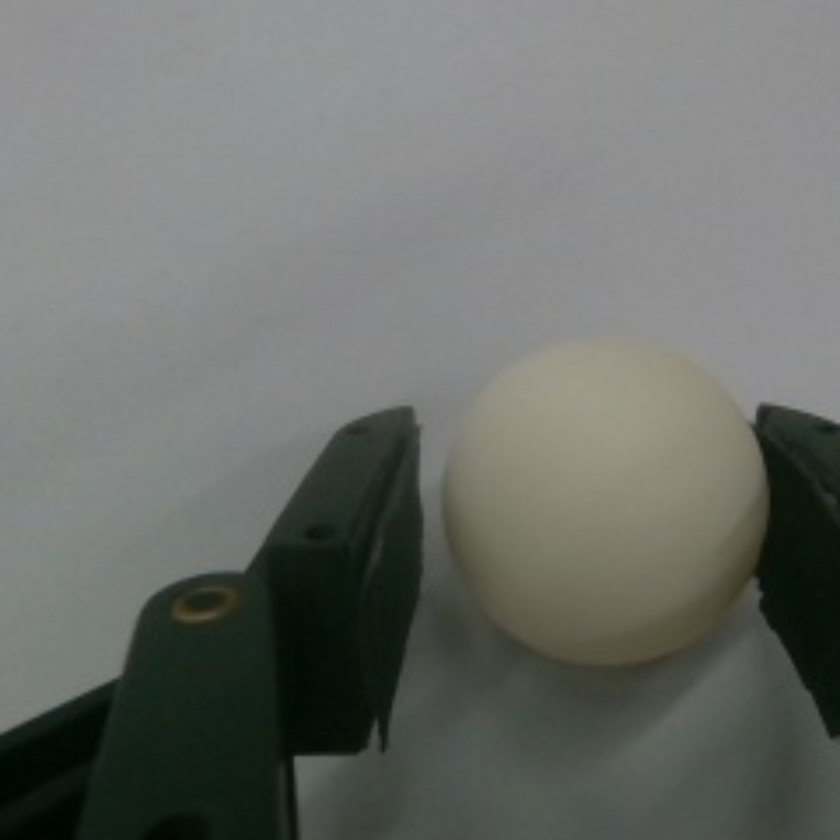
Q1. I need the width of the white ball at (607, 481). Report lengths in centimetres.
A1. Somewhere near 3.3 centimetres.

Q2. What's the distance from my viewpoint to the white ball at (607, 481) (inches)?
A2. I'd estimate 2.7 inches.

